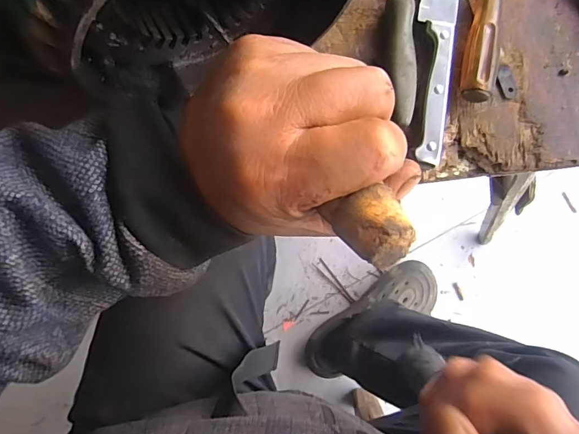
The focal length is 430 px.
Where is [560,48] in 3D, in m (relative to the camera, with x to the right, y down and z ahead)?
(0.223, -0.139, 0.320)

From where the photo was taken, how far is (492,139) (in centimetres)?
32.2

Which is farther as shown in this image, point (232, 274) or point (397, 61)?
point (232, 274)

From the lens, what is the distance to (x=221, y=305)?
17.28 inches

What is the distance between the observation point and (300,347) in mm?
912

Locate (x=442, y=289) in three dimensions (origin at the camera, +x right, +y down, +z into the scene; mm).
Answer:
(339, 158, 920)

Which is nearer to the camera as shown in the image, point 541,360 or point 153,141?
point 153,141

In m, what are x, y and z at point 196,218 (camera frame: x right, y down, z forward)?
(-0.043, 0.000, 0.209)

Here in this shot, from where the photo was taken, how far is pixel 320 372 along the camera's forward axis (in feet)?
2.834

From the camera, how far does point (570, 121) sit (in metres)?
0.315

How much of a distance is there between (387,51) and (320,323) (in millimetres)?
694

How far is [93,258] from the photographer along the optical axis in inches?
8.04

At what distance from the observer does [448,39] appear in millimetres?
311

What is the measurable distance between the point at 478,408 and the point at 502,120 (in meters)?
0.228

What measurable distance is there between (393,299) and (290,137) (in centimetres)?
73.2

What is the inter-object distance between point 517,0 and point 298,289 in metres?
0.695

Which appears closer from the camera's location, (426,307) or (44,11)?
(44,11)

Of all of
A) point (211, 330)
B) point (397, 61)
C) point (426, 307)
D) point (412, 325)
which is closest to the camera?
point (397, 61)

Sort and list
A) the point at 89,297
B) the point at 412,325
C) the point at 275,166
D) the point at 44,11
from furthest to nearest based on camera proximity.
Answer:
the point at 412,325
the point at 89,297
the point at 44,11
the point at 275,166

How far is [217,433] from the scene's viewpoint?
24.8 centimetres

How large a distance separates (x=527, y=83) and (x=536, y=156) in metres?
0.060

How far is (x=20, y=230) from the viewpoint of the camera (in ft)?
0.670

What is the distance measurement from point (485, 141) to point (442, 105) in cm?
4.9
